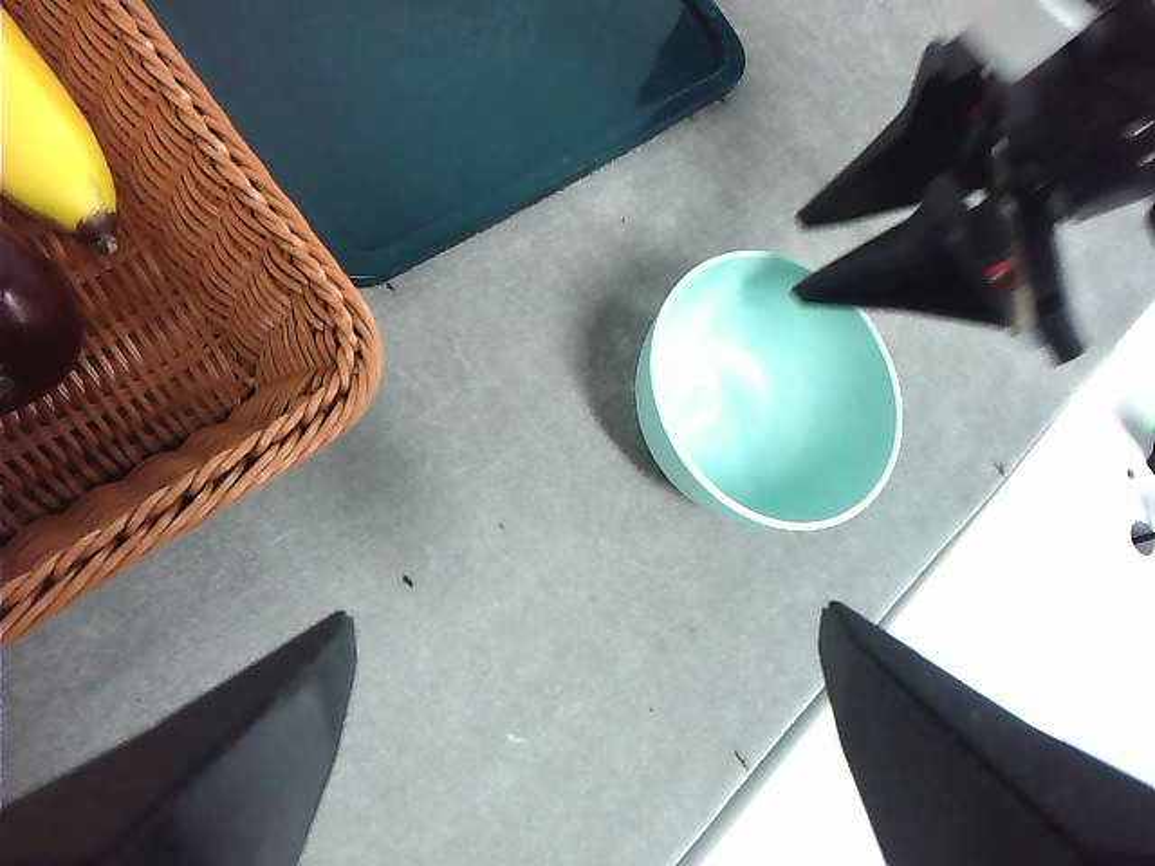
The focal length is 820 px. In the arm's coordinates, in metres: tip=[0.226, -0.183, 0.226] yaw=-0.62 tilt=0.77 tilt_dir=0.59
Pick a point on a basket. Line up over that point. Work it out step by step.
Basket: pixel (219, 269)
Spot straight below the gripper: (420, 696)
Offset right in the image ≈ -0.084 m
Offset up in the image ≈ 0.140 m
Image right, in the arm's axes = (cos(yaw), sin(yaw)) = (cos(-0.62), sin(-0.62)) = (0.814, -0.581)
Image up, in the arm's axes = (-sin(yaw), cos(yaw)) = (0.581, 0.814)
Move = offset right · image right + offset up · image up = -0.084 · (0.814, -0.581) + 0.140 · (0.581, 0.814) = (0.013, 0.163) m
Goal = tip + move = (0.226, -0.183) + (0.013, 0.163) = (0.239, -0.020) m
Length of the move = √(0.013² + 0.163²) = 0.164 m
Lined up to begin with (within 0.02 m)? 0.164 ≥ 0.02, so no
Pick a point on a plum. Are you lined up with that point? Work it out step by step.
Plum: pixel (27, 323)
Spot straight below the gripper: (420, 696)
Offset right in the image ≈ -0.127 m
Offset up in the image ≈ 0.099 m
Image right, in the arm's axes = (cos(yaw), sin(yaw)) = (cos(-0.62), sin(-0.62)) = (0.814, -0.581)
Image up, in the arm's axes = (-sin(yaw), cos(yaw)) = (0.581, 0.814)
Move = offset right · image right + offset up · image up = -0.127 · (0.814, -0.581) + 0.099 · (0.581, 0.814) = (-0.046, 0.154) m
Goal = tip + move = (0.226, -0.183) + (-0.046, 0.154) = (0.180, -0.029) m
Length of the move = √((-0.046)² + 0.154²) = 0.161 m
Lined up (within 0.02 m)? 0.161 ≥ 0.02, so no
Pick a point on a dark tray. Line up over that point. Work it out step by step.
Dark tray: pixel (450, 110)
Spot straight below the gripper: (420, 696)
Offset right in the image ≈ -0.006 m, ignoring height (the point only appears right of the landing spot because of the viewpoint)
Offset up in the image ≈ 0.251 m
Image right, in the arm's axes = (cos(yaw), sin(yaw)) = (cos(-0.62), sin(-0.62)) = (0.814, -0.581)
Image up, in the arm's axes = (-sin(yaw), cos(yaw)) = (0.581, 0.814)
Move = offset right · image right + offset up · image up = -0.006 · (0.814, -0.581) + 0.251 · (0.581, 0.814) = (0.141, 0.208) m
Goal = tip + move = (0.226, -0.183) + (0.141, 0.208) = (0.367, 0.025) m
Length of the move = √(0.141² + 0.208²) = 0.251 m
Lined up to begin with (within 0.02 m)? 0.251 ≥ 0.02, so no
